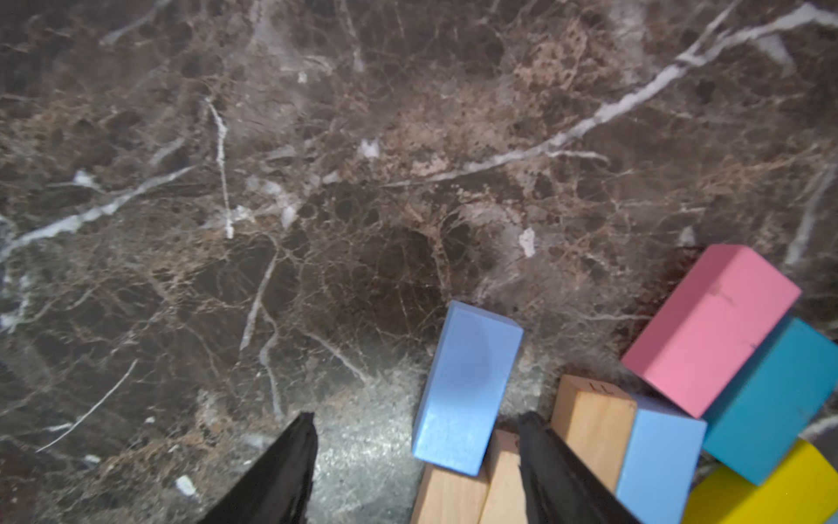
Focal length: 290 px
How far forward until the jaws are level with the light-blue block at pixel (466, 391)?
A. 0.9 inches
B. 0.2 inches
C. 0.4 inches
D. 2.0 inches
A
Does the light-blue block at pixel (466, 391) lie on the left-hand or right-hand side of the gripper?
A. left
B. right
B
